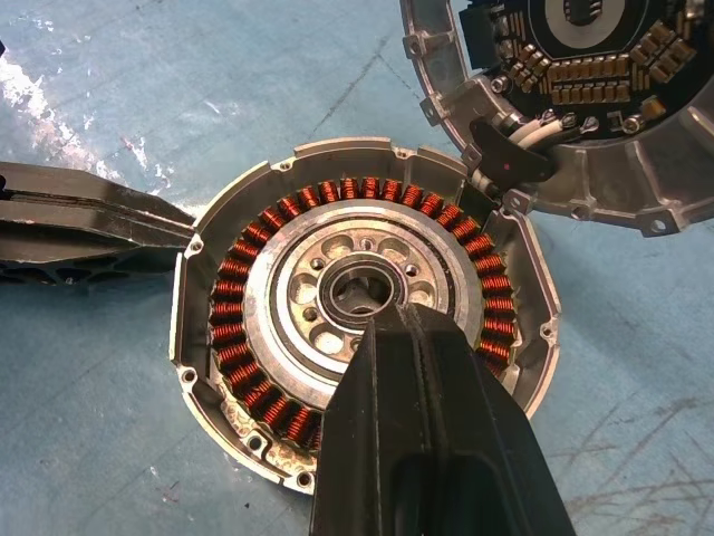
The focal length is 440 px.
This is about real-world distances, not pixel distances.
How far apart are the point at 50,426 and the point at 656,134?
0.169 metres

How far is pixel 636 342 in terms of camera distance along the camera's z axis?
142 millimetres

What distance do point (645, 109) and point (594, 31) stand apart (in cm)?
1.9

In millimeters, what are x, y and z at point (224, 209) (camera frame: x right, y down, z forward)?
(-35, -17, 126)

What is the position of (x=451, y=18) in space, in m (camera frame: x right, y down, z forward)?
(0.025, -0.061, 0.108)

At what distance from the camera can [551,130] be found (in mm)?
103

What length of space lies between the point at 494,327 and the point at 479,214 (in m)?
0.035

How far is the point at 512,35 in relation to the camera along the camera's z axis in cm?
10.2

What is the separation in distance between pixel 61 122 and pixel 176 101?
0.048 m

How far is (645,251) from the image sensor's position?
15.8 centimetres

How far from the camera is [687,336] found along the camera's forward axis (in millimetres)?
143

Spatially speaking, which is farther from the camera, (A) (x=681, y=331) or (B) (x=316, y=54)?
(B) (x=316, y=54)

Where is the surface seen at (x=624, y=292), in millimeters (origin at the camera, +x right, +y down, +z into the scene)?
(94, 8, 150)

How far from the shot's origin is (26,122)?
18.4 cm

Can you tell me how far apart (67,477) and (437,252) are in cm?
12.0

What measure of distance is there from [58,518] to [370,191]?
12.4 centimetres

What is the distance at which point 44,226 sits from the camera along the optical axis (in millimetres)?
119

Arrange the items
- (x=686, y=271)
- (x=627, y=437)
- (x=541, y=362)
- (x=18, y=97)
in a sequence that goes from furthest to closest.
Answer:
(x=18, y=97) > (x=686, y=271) > (x=627, y=437) > (x=541, y=362)

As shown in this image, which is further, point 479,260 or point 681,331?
point 681,331

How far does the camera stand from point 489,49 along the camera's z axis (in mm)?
107

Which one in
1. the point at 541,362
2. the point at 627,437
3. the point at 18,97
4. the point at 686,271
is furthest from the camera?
the point at 18,97

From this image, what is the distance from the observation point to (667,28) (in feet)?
0.258

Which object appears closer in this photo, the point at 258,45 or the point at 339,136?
the point at 339,136
